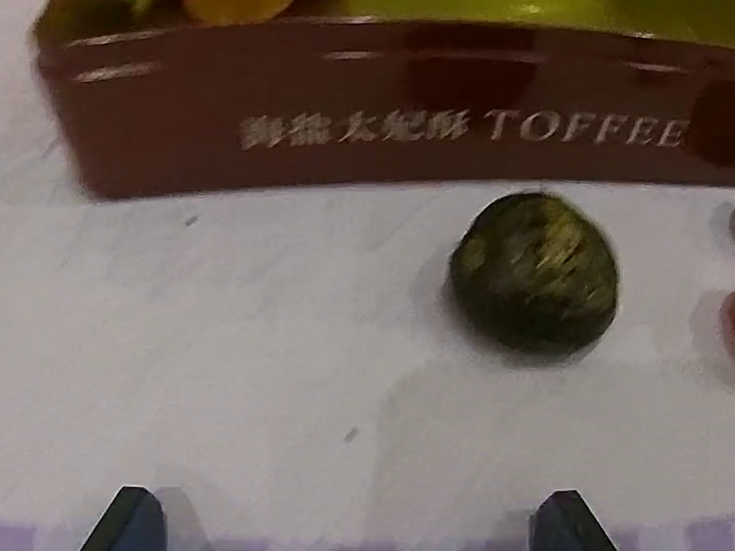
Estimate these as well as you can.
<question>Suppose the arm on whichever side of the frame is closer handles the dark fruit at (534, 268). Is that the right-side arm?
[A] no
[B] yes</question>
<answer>[B] yes</answer>
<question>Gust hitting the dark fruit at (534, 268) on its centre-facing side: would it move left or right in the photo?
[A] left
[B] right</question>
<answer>[B] right</answer>
